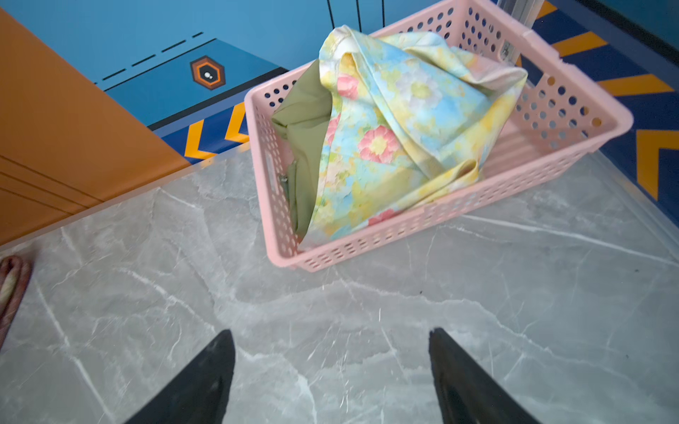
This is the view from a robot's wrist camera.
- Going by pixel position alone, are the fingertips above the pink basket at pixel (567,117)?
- No.
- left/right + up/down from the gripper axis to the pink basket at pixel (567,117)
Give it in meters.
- It's 0.245 m to the right and 0.053 m up.
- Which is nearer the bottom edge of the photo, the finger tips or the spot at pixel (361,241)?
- The finger tips are nearer the bottom of the photo than the spot at pixel (361,241).
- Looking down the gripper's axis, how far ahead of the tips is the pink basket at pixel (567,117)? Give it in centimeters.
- Something like 19.2 cm.
